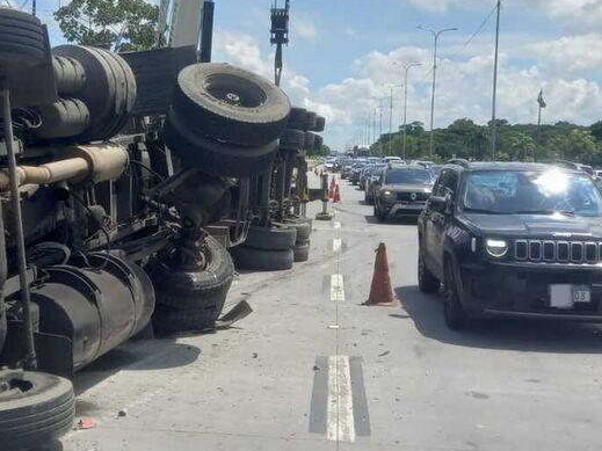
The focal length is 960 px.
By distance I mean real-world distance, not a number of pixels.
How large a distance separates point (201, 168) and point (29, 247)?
2.53 metres

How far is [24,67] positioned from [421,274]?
7.94 metres

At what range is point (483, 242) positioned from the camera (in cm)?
934

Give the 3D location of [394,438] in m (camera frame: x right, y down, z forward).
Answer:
(0.57, 1.31, 6.05)

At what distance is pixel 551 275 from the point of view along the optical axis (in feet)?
29.9

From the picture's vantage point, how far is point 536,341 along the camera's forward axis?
953 cm

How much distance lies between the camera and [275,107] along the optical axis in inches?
371

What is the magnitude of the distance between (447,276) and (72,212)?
14.0 feet

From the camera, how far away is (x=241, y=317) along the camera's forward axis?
10.0m

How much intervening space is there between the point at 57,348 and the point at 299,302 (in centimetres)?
570

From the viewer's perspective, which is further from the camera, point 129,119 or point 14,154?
point 129,119

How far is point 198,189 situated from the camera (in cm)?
922

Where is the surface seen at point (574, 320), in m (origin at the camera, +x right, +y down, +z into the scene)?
(2.55, 0.88, 9.37)

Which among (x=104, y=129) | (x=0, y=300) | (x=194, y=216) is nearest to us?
(x=0, y=300)

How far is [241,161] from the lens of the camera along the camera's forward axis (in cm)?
894

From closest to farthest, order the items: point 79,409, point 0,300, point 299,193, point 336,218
1. point 0,300
2. point 79,409
3. point 299,193
4. point 336,218

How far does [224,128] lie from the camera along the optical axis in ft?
28.9

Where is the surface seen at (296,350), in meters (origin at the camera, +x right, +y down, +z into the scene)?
(-0.05, 1.10, 8.56)

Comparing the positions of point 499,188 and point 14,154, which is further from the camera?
point 499,188

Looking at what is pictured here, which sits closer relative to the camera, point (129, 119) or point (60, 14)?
point (129, 119)

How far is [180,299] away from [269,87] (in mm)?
2524

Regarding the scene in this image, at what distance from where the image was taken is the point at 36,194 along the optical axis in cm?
696

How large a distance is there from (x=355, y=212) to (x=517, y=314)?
22.9 m
